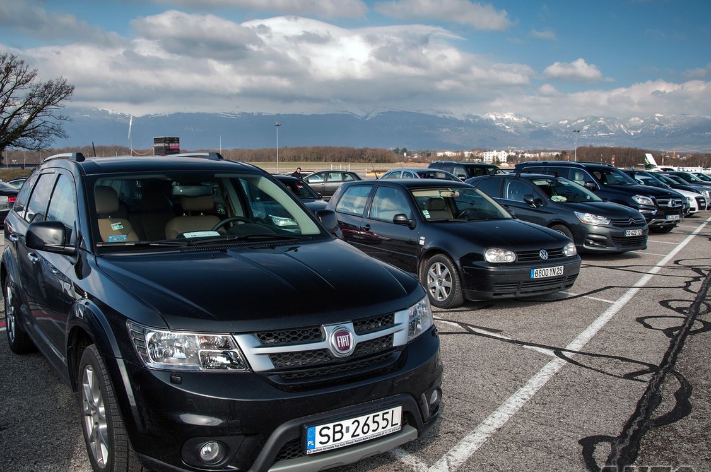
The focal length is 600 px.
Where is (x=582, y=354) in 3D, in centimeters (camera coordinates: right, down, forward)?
(205, 107, 546)

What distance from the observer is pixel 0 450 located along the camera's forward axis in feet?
11.1

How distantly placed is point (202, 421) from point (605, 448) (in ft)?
7.89

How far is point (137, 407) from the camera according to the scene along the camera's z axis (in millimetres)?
2643

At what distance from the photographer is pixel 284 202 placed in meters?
4.45

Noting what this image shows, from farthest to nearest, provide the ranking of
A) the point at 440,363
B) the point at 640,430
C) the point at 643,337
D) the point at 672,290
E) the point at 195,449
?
the point at 672,290 > the point at 643,337 > the point at 640,430 > the point at 440,363 > the point at 195,449

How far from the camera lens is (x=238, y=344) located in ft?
8.66

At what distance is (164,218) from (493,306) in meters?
4.59

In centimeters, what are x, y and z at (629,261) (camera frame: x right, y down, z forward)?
(513, 48, 1141)

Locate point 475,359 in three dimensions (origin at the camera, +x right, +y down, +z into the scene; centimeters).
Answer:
(104, 107, 523)

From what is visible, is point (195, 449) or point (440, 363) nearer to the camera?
point (195, 449)

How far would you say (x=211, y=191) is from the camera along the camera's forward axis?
4.22m

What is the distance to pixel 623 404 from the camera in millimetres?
4258

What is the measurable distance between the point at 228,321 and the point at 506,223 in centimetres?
594

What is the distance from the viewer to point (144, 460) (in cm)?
269

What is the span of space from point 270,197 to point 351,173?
28599 mm

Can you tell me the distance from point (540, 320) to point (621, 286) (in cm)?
287

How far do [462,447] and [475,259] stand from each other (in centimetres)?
371

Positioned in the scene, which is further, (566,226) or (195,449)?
(566,226)

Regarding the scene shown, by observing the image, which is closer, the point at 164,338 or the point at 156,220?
the point at 164,338

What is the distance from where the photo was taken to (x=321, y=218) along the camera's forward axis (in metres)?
4.57

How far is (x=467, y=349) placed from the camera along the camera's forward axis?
550 centimetres

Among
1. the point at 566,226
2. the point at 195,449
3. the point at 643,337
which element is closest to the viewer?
the point at 195,449
